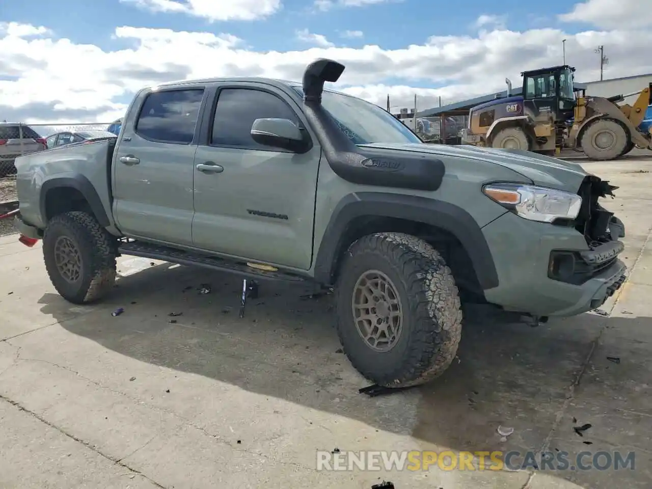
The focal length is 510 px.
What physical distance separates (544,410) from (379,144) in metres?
1.88

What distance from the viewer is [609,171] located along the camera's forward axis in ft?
43.7

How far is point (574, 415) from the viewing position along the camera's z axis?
2.73 meters

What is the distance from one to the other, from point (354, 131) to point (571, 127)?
16368 millimetres

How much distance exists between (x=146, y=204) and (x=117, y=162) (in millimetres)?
501

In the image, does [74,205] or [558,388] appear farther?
[74,205]

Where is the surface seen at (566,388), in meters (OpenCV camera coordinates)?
(1.42, 0.85, 3.02)

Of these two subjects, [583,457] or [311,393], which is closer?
[583,457]

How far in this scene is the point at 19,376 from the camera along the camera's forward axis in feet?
11.2

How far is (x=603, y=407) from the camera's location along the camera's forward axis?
2783mm

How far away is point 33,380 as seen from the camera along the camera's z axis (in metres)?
3.36

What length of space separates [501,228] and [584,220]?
2.42 feet

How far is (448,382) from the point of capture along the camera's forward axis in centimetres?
314

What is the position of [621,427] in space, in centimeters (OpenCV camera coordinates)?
(150, 93, 260)

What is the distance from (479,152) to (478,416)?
1.56 meters

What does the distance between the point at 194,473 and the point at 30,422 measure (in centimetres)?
114

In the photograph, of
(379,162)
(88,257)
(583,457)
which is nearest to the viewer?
(583,457)

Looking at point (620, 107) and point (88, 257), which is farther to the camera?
point (620, 107)

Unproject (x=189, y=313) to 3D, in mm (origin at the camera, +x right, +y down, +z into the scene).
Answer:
(-1217, 612, 4570)

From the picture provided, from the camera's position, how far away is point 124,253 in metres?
4.64

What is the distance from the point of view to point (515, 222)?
261cm

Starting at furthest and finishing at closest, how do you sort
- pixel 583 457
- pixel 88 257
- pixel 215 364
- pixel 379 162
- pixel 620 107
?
pixel 620 107 > pixel 88 257 > pixel 215 364 > pixel 379 162 > pixel 583 457

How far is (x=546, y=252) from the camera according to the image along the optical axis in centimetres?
259
